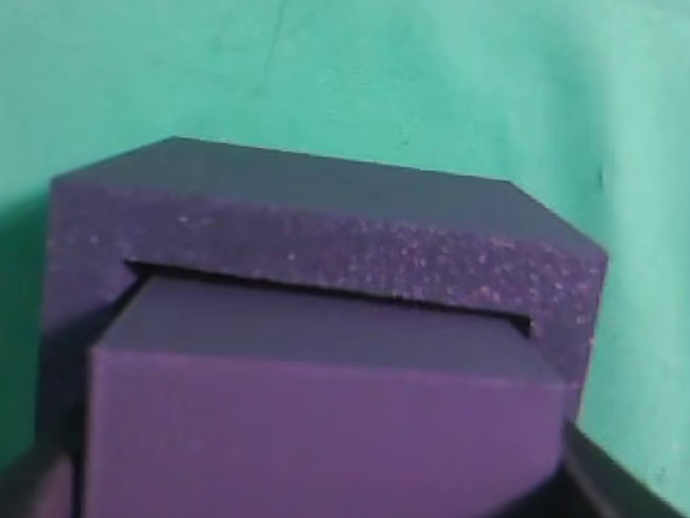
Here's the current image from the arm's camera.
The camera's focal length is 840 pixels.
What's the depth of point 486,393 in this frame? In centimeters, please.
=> 9.2
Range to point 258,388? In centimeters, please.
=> 9.0
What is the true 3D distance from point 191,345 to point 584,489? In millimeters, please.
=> 45
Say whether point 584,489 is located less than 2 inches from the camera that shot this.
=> no
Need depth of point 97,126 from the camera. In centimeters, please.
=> 19.4
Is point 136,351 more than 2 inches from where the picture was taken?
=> yes
